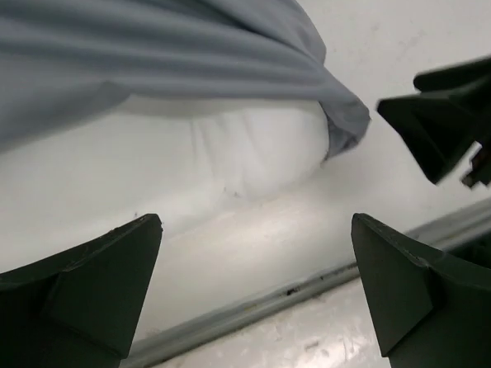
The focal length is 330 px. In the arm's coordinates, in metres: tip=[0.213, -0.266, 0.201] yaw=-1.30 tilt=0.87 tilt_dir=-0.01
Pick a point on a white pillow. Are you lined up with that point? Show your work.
White pillow: pixel (206, 156)
Where the gripper would land if lowered vertically: (202, 188)
Error right in the picture ≈ 0.005 m
Error up in the picture ≈ 0.033 m
Picture right, in the arm's axes = (cos(yaw), sin(yaw)) = (cos(-1.30), sin(-1.30)) = (0.267, -0.964)
Picture up, in the arm's axes = (-sin(yaw), cos(yaw)) = (0.964, 0.267)
Move = error right × picture right + error up × picture up = 0.005 × (0.267, -0.964) + 0.033 × (0.964, 0.267) = (0.033, 0.004) m
Goal = tip + move = (0.213, -0.266) + (0.033, 0.004) = (0.246, -0.262) m
Distance to move = √(0.033² + 0.004²) = 0.033 m
Lined up (within 0.02 m)? 0.033 ≥ 0.02, so no
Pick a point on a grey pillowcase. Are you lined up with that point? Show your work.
Grey pillowcase: pixel (165, 49)
Where the gripper would land if lowered vertically: (202, 188)
Error right in the picture ≈ -0.034 m
Error up in the picture ≈ 0.125 m
Picture right, in the arm's axes = (cos(yaw), sin(yaw)) = (cos(-1.30), sin(-1.30)) = (0.267, -0.964)
Picture up, in the arm's axes = (-sin(yaw), cos(yaw)) = (0.964, 0.267)
Move = error right × picture right + error up × picture up = -0.034 × (0.267, -0.964) + 0.125 × (0.964, 0.267) = (0.111, 0.066) m
Goal = tip + move = (0.213, -0.266) + (0.111, 0.066) = (0.324, -0.200) m
Distance to move = √(0.111² + 0.066²) = 0.129 m
Lined up (within 0.02 m)? 0.129 ≥ 0.02, so no
